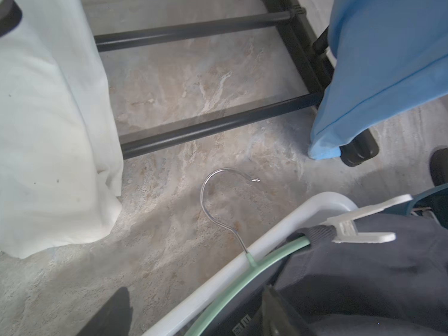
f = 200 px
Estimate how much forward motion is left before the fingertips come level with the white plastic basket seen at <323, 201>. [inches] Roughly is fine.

I'd say 4 in.

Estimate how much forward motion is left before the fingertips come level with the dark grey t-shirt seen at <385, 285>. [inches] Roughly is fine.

I'd say 2 in.

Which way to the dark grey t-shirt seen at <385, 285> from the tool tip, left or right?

Confirmed: right.

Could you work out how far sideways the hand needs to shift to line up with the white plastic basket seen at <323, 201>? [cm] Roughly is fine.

My estimate is 12 cm to the right.

